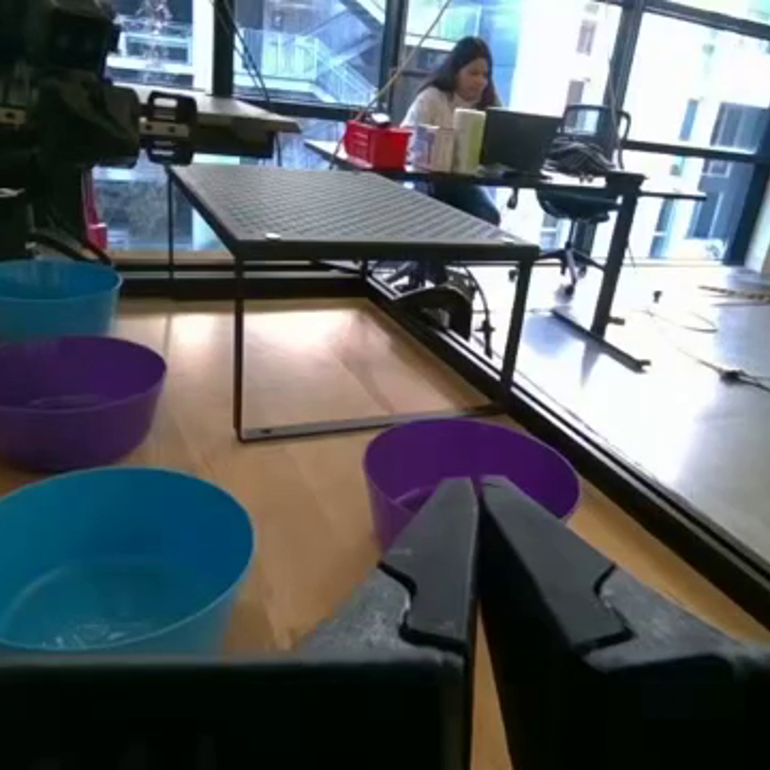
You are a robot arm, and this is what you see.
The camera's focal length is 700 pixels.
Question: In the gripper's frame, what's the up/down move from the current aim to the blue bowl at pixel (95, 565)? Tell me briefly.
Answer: Looks like 0.137m down.

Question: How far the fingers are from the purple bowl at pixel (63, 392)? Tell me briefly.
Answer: roughly 0.445m

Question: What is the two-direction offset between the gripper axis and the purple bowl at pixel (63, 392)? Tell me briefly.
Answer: The gripper should go 0.253m to the left and 0.114m down.

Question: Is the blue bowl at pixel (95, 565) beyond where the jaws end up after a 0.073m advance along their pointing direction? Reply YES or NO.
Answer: YES

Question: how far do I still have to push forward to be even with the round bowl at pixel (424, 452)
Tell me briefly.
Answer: 0.287m in the pointing direction.

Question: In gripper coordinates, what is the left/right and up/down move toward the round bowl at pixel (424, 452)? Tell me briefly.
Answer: Go 0.005m to the left and 0.129m down.

